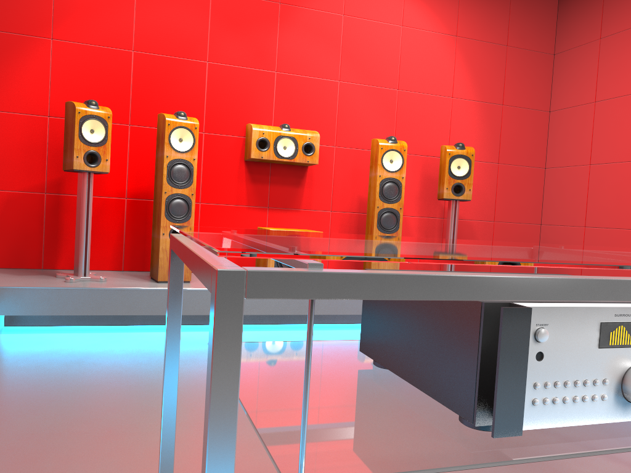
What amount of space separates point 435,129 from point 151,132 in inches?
87.8

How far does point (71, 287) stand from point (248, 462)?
1801mm

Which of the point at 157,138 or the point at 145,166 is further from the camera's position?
the point at 145,166

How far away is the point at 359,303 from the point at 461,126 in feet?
6.42

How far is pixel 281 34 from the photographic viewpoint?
4019 millimetres

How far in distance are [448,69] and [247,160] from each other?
6.08ft

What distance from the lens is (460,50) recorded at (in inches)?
177

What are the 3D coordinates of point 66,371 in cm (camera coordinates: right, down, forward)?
(-105, 57, 230)

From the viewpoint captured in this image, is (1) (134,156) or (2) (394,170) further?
(2) (394,170)

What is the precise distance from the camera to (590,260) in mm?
655

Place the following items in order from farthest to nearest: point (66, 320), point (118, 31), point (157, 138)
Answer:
point (118, 31), point (157, 138), point (66, 320)

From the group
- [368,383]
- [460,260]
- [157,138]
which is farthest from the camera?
[157,138]

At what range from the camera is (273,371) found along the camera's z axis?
84cm

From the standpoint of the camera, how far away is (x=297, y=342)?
3.39 ft

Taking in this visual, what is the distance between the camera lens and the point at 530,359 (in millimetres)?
614

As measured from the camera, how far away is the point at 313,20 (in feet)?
13.4

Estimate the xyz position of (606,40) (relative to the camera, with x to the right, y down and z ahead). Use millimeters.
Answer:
(2278, -1534, 4285)

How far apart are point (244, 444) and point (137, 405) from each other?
50 cm

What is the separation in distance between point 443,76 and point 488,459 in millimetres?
4281

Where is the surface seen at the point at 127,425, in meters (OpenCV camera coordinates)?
(-0.61, 0.62, 1.78)

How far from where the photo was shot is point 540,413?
0.62 metres

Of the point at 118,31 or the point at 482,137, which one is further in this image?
the point at 482,137

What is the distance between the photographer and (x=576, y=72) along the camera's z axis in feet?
15.0
